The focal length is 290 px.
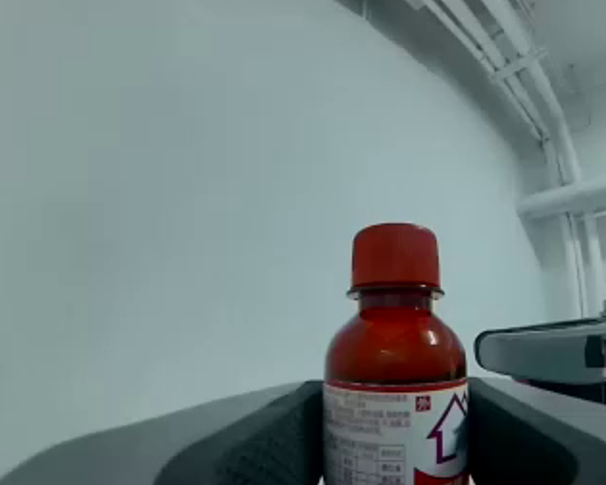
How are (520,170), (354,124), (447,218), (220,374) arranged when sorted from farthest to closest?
(520,170), (447,218), (354,124), (220,374)

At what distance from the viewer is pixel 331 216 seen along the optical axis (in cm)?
91.9

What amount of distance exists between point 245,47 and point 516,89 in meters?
1.936

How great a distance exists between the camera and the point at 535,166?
6.711 feet

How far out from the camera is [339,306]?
87.1 cm

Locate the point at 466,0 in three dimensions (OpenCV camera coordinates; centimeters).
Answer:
(87.9, -150.7, 125.2)

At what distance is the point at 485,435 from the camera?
0.079 metres

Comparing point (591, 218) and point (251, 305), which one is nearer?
point (251, 305)

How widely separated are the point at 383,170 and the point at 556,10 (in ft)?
7.201

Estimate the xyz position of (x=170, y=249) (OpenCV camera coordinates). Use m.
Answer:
(-0.300, 0.015, 0.670)

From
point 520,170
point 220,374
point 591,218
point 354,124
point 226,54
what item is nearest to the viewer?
point 220,374

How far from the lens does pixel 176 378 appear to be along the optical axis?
61.9 centimetres

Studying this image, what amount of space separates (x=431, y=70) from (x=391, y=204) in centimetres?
107.4

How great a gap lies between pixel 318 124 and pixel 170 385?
85.6 cm

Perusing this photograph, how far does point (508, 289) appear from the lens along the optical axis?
1.526 m

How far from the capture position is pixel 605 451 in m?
0.034

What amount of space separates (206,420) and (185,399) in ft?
2.149

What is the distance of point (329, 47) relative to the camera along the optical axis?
105.6cm

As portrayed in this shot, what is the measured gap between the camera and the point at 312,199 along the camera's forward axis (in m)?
0.892

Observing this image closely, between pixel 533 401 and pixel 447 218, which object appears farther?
pixel 447 218

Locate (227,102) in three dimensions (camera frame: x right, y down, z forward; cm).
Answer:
(-22.5, -38.4, 79.7)

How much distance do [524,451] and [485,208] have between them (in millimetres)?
1820

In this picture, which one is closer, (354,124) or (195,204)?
(195,204)
